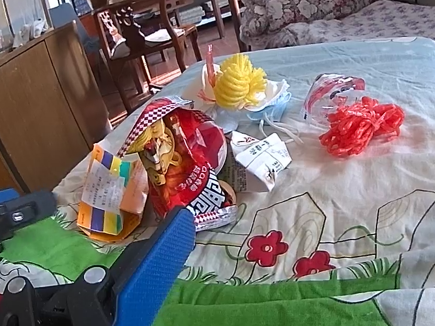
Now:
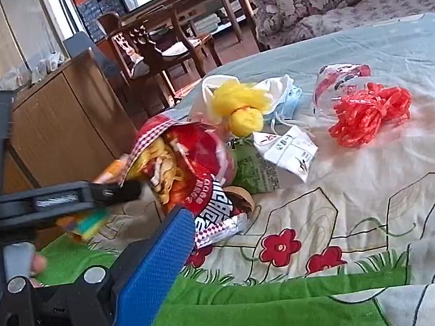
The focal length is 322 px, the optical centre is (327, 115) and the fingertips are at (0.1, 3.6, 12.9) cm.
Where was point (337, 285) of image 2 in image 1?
[328, 289]
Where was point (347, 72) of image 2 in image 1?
[342, 83]
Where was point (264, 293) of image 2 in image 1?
[252, 294]
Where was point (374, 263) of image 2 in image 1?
[366, 269]
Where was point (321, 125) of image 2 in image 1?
[310, 131]
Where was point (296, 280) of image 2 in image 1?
[287, 282]
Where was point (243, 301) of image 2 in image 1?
[235, 300]
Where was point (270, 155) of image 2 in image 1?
[241, 157]
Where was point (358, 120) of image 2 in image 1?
[352, 131]
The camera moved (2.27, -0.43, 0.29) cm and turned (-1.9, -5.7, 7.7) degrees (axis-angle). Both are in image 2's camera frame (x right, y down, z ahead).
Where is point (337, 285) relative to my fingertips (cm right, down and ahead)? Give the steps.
In image 1: (328, 289)
Lens distortion: noticeable, but triangulation still works here
With the camera's turn undone = (328, 289) rotated by (1.9, 5.7, -7.7) degrees = (382, 273)
Shift in x = 382 - 337 = 45 px
Pixels from centre = 382 - 327 = 55 px
Depth = (focal length * move right - pixels from centre * move ahead) / shift = (322 * 2.27 - 55 * 0.29) / 45 = (730.94 - 15.95) / 45 = 714.99 / 45 = 15.9 cm
Right of the camera ~ 0.6 cm
Down from the camera ~ 9.3 cm
From the fingertips = (right, down, depth) - fingertips = (0.6, 9.3, 15.9) - (0.1, 3.6, 12.9) = (0.5, 5.7, 3.0) cm
Between the fingers? no
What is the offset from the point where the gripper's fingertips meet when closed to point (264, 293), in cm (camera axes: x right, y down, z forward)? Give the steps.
In image 1: (252, 294)
Lens distortion: noticeable, but triangulation still works here
With the camera's turn undone = (252, 294) rotated by (1.9, 5.7, -7.7) degrees = (309, 284)
Shift in x = 309 - 264 = 45 px
Pixels from centre = 309 - 327 = -18 px
Depth = (focal length * move right - pixels from centre * move ahead) / shift = (322 * 2.27 - (-18) * 0.29) / 45 = (730.94 - (-5.22)) / 45 = 736.16 / 45 = 16.4 cm
Right of the camera ~ -3.7 cm
Down from the camera ~ 10.4 cm
From the fingertips = (right, down, depth) - fingertips = (-3.7, 10.4, 16.4) - (0.1, 3.6, 12.9) = (-3.8, 6.8, 3.5) cm
Between the fingers? no
